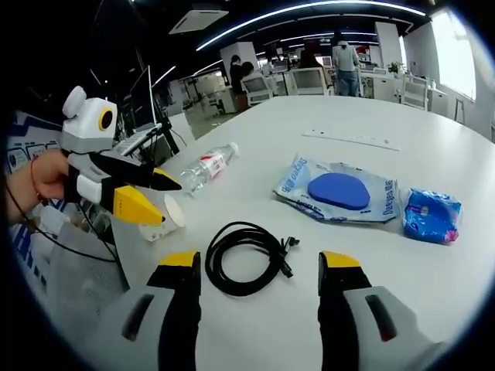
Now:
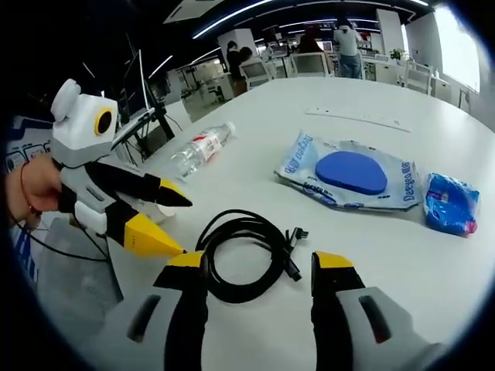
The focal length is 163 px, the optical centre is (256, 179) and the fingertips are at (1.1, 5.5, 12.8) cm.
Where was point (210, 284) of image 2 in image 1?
[217, 282]
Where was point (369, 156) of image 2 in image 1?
[355, 176]
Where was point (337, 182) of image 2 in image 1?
[326, 200]
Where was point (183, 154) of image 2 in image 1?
[192, 171]
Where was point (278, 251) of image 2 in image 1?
[275, 255]
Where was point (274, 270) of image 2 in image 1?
[271, 270]
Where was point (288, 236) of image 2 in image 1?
[283, 244]
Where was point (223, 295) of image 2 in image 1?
[229, 290]
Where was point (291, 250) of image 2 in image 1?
[285, 254]
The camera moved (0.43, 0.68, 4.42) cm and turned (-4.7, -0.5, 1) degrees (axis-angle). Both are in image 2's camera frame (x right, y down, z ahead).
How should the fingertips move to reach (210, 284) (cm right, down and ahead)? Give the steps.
Match in image 1: (217, 282)
Lens distortion: noticeable, but triangulation still works here
Without the rotation = (217, 282) rotated by (4.7, 0.5, -1) degrees = (222, 265)
Shift in y = 265 - 284 = -19 px
Pixels from centre = 265 - 179 = 86 px
Depth = (focal length * move down - pixels from centre * move ahead) / shift = (163 * 0.68 - 86 * 4.42) / (-19) = (110.84 - 380.12) / (-19) = -269.28 / (-19) = 14.2 cm
Right of the camera ~ -4.9 cm
Down from the camera ~ 11.2 cm
Offset = (right, down, depth) - fingertips = (-4.9, 11.2, 14.2) - (1.1, 5.5, 12.8) = (-6.0, 5.7, 1.4) cm
Between the fingers? no
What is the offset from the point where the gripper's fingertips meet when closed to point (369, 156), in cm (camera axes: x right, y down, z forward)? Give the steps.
Match in image 1: (355, 176)
Lens distortion: too large to triangulate
Depth by eye ~ 21.3 cm
Right of the camera ~ 18.0 cm
Down from the camera ~ -3.7 cm
Offset = (right, down, depth) - fingertips = (18.0, -3.7, 21.3) - (1.1, 5.5, 12.8) = (16.9, -9.2, 8.5) cm
Between the fingers? no
